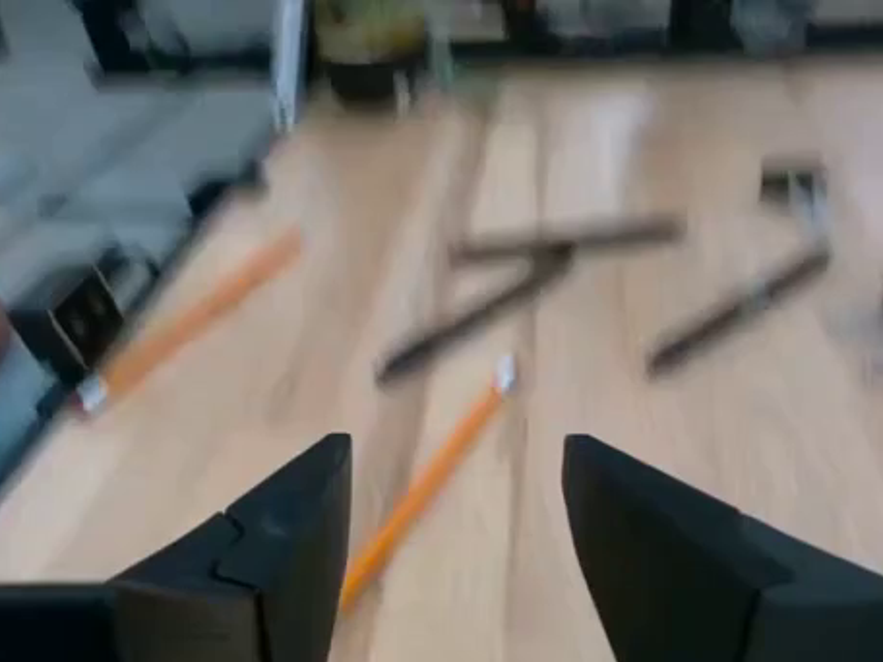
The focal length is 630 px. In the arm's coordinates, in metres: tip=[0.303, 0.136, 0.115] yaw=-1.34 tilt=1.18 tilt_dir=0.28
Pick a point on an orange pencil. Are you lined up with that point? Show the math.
Orange pencil: pixel (136, 361)
Where the gripper would land if lowered straight down: below the picture
Error right in the picture: about -0.171 m
Error up in the picture: about 0.180 m
Picture right, in the arm's axes = (cos(yaw), sin(yaw)) = (cos(-1.34), sin(-1.34)) = (0.229, -0.973)
Picture up, in the arm's axes = (-sin(yaw), cos(yaw)) = (0.973, 0.229)
Move = error right * picture right + error up * picture up = -0.171 * (0.229, -0.973) + 0.180 * (0.973, 0.229) = (0.136, 0.208) m
Goal = tip + move = (0.303, 0.136) + (0.136, 0.208) = (0.439, 0.344) m
Distance to move = sqrt(0.136^2 + 0.208^2) = 0.249 m
Lined up (within 0.02 m)? 0.249 >= 0.02, so no
